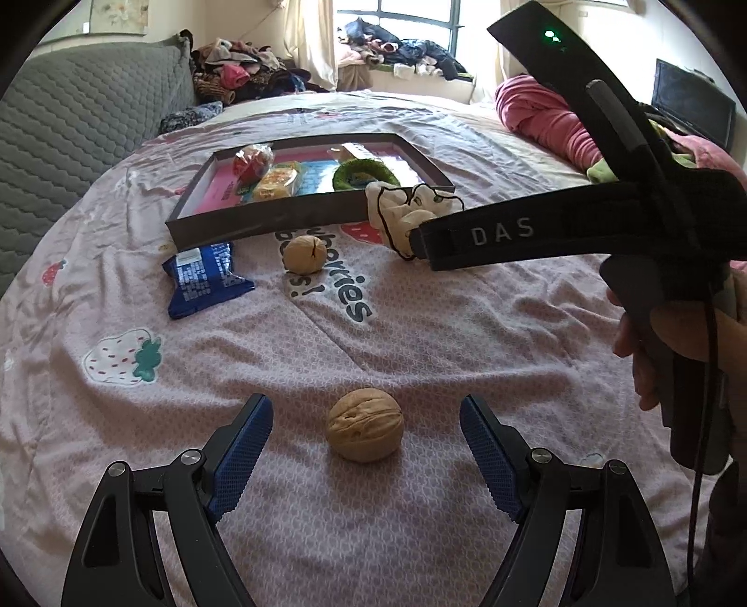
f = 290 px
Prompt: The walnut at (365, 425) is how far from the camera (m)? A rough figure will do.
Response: about 0.11 m

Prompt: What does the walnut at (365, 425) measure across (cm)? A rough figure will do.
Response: about 3 cm

